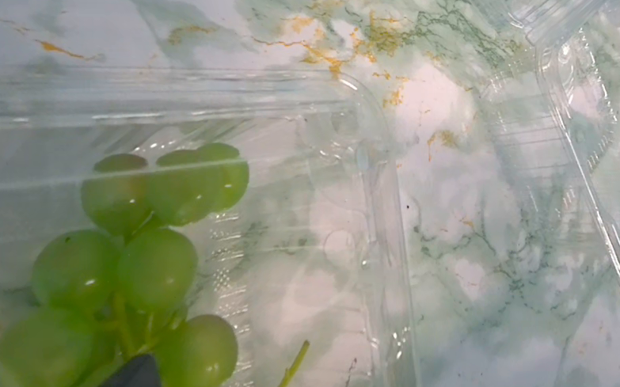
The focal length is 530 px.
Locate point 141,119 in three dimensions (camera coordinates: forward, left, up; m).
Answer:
(0.184, 0.053, 0.024)

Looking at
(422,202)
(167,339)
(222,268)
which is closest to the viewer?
(167,339)

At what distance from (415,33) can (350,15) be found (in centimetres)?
4.2

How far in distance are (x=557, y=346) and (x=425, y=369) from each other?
0.358 feet

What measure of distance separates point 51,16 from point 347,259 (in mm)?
133

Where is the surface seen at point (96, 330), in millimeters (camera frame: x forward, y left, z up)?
(154, 51, -30)

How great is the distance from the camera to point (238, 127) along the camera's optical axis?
20.3cm

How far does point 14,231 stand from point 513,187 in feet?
0.774

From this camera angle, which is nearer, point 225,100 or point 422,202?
point 225,100

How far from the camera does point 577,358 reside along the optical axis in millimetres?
319

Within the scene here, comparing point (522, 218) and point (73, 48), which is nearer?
point (73, 48)

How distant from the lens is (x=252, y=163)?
20.5cm

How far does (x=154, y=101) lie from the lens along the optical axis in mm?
187

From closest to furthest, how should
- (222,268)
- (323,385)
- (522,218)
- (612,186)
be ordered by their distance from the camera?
(222,268)
(323,385)
(522,218)
(612,186)

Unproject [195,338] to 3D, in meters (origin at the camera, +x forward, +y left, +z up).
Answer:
(0.157, 0.028, -0.034)

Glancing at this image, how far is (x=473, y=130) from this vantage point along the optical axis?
28.0cm

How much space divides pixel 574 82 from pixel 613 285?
0.439 feet

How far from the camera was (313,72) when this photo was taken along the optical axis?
8.75 inches

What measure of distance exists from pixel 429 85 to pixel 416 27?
0.029 meters

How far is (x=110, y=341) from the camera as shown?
0.156m

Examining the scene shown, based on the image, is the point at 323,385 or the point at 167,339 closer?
the point at 167,339

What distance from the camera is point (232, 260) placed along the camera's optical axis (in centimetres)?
20.0

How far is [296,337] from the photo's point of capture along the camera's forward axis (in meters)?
0.213
